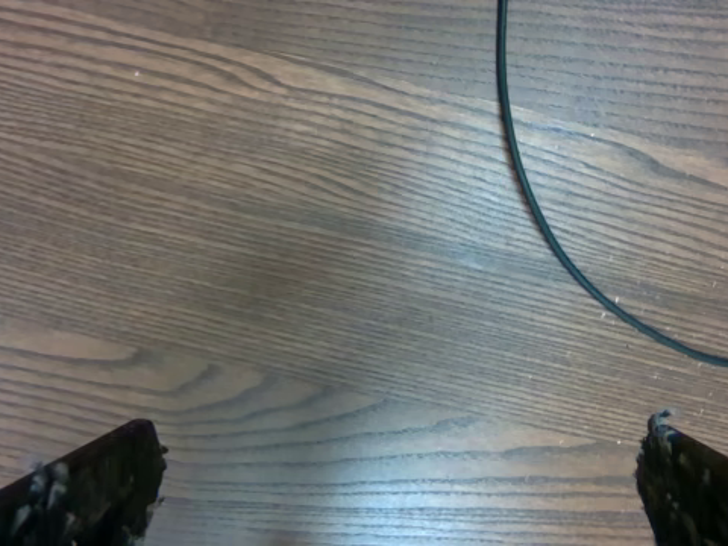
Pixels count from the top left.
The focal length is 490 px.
Operator: Please report the distance between the lens and the surface at (x=572, y=351).
Robot: I'd say 258 mm.
Operator: distance from the surface at (x=572, y=351) to the surface at (x=473, y=134)?
Robot: It comes to 127 mm.
Operator: Can you estimate how far the surface at (x=264, y=366) is from the surface at (x=633, y=99)?
Robot: Somewhere around 239 mm.
Operator: Find the distance between the surface at (x=633, y=99) and the camera.
Robot: Its depth is about 242 mm.
Operator: What distance separates the surface at (x=264, y=366) from the camera?
Robot: About 270 mm.
Operator: Guess how far the surface at (x=473, y=134) is from the lens.
Robot: Its depth is about 249 mm.
Operator: What depth would a depth sensor at the camera report for the surface at (x=646, y=452)?
Robot: The camera is 88 mm from the surface at (x=646, y=452).
